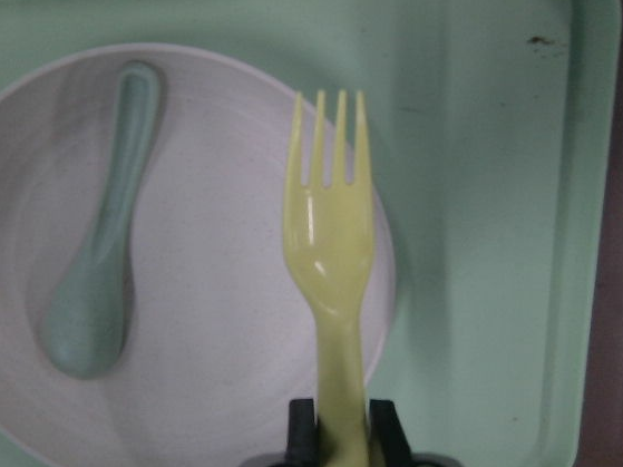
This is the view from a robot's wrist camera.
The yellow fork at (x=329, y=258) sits 16 centimeters from the camera.
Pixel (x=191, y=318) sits 24 centimeters from the camera.
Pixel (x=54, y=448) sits 24 centimeters from the camera.
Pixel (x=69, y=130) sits 22 centimeters from the camera.
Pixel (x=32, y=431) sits 24 centimeters from the camera.
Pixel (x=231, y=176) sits 23 centimeters from the camera.
